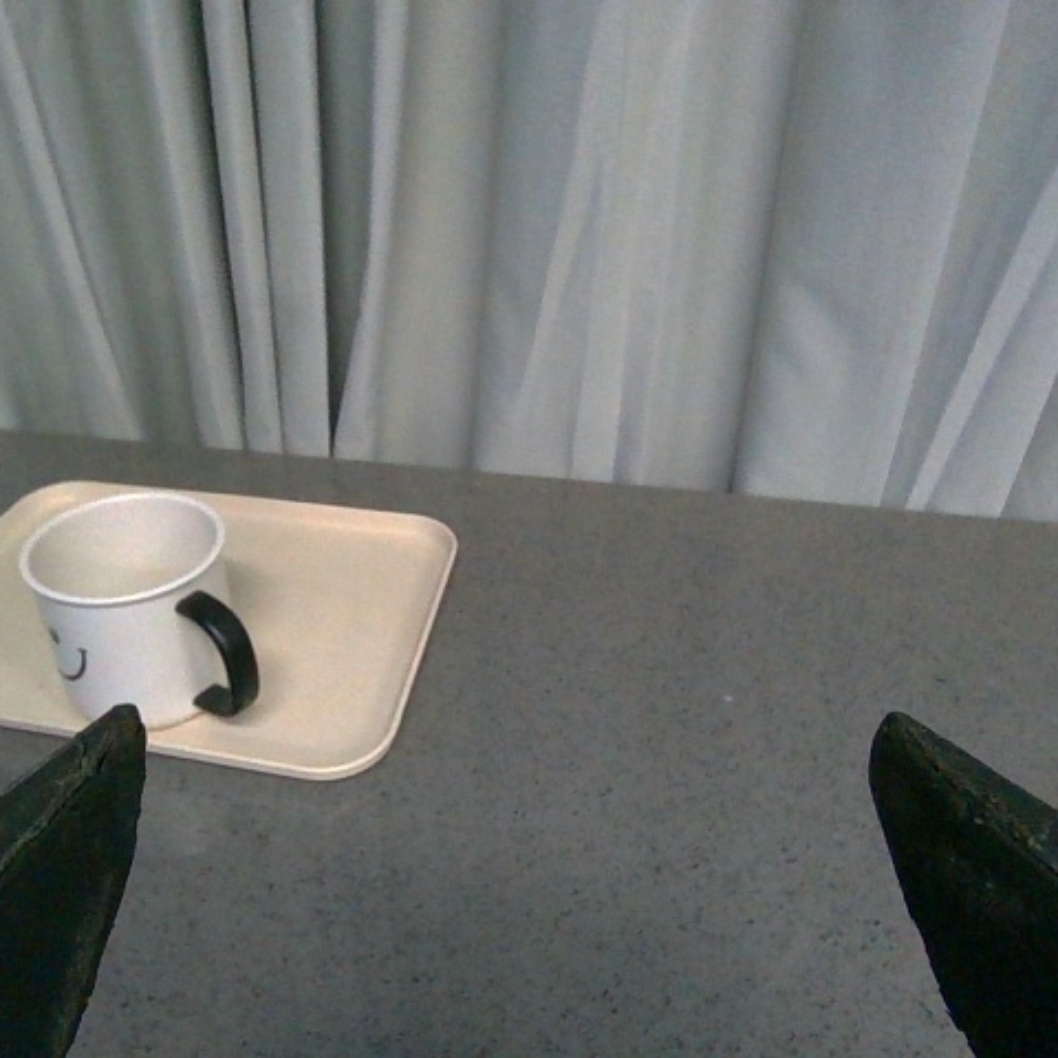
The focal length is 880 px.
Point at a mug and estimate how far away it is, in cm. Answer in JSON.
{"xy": [124, 571], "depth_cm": 45.4}
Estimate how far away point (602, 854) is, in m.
0.370
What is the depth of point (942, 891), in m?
0.086
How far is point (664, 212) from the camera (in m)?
0.528
